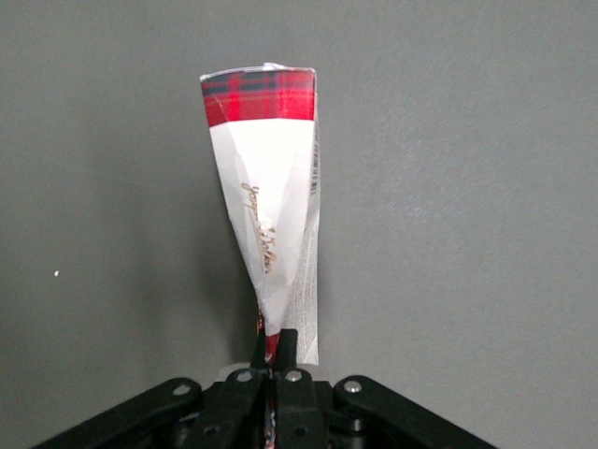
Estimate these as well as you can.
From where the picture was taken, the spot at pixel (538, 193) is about 22.9 centimetres away.
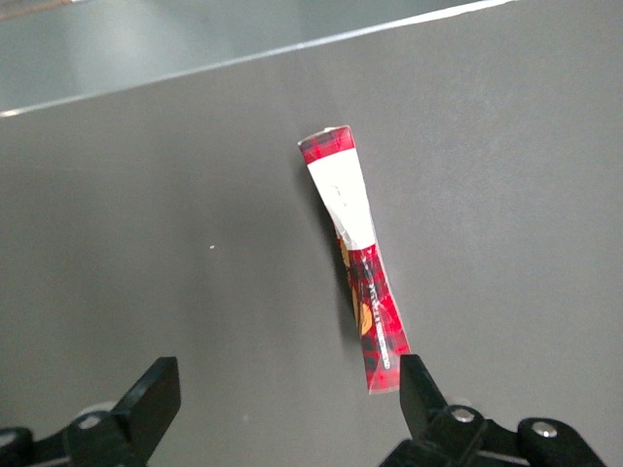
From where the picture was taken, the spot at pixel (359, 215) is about 28.9 centimetres away.
